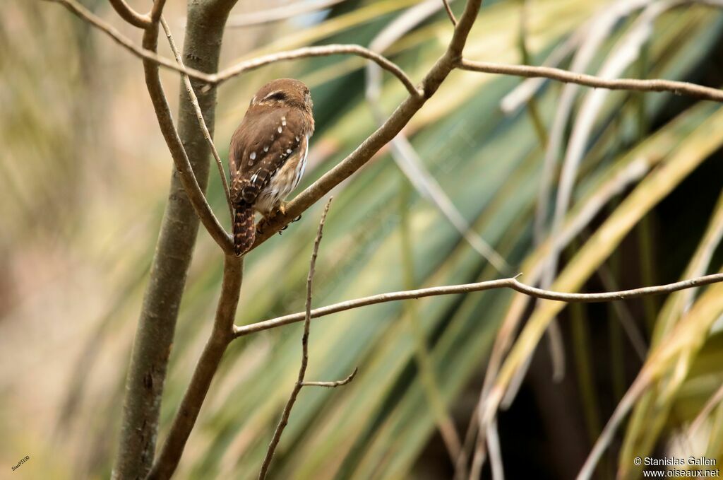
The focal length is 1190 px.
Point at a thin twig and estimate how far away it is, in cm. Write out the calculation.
Pixel: (200, 116)
Endpoints: (162, 17), (233, 222)
Apparent size = √((233 - 162)² + (222 - 17)²) = 217 px
Physical size ≈ 17.3 cm
Distance = focal length × physical size / apparent size = 1190 × 17.3 / 217 = 94.9 cm
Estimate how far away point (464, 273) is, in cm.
138.4
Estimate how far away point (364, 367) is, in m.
1.320
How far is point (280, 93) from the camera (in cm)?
142.1
